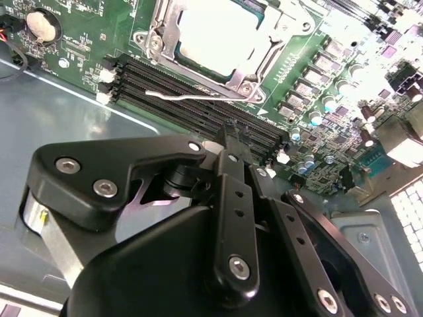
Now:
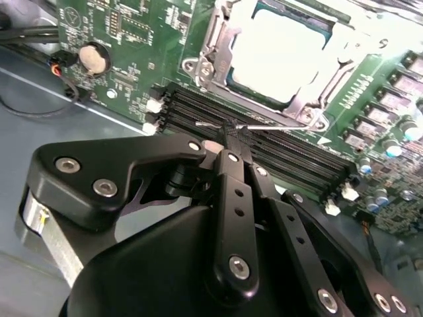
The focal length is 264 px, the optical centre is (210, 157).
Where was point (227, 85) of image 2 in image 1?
[175, 58]
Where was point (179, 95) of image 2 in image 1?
[131, 66]
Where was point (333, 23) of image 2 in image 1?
[265, 6]
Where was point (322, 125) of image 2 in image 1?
[260, 97]
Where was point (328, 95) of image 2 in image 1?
[263, 70]
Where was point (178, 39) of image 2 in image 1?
[128, 12]
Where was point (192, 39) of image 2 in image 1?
[141, 13]
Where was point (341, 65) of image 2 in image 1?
[272, 44]
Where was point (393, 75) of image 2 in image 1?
[315, 55]
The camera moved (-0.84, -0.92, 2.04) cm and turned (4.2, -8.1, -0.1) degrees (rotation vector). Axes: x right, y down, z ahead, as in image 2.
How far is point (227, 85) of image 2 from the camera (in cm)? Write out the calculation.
In image 1: (175, 58)
Lens distortion: small
Corrected for the turn = (175, 58) rotated by (-4.2, 8.1, 0.1) degrees = (213, 80)
Disparity in x = 213 - 227 = -14 px
Pixels from centre = 213 - 210 = 3 px
Depth = (focal length · move right - pixels from centre · move ahead) / disparity = (264 · (-0.84) - 3 · 2.04) / (-14) = (-221.76 - 6.12) / (-14) = -227.88 / (-14) = 16.3 cm
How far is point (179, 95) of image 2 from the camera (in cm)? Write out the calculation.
In image 1: (131, 66)
Lens distortion: small
Corrected for the turn = (131, 66) rotated by (-4.2, 8.1, 0.1) degrees = (172, 90)
Disparity in x = 172 - 179 = -7 px, too small to triangulate
Depth by eye ≈ 18.2 cm
